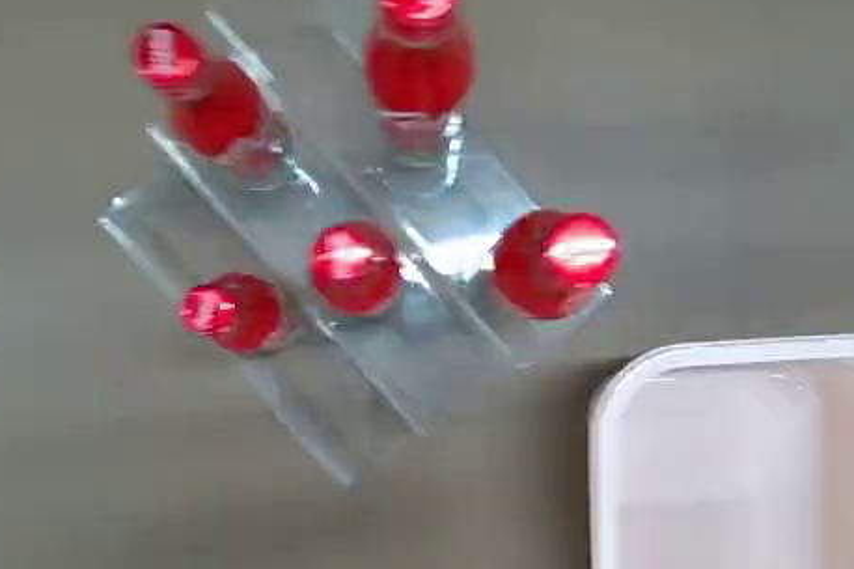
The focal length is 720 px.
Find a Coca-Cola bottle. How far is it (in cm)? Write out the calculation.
Position in the image: (220, 116)
Opposite edges: (179, 138), (243, 73)
Span in the image = √((243 − 179)² + (138 − 73)²) = 91 px
Physical span ≈ 4.8 cm
Distance = focal length × physical span ÷ span in the image = 720 × 4.8 ÷ 91 = 38.0 cm
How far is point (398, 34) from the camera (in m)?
0.263
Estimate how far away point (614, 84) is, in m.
0.570
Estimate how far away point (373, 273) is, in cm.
33.6
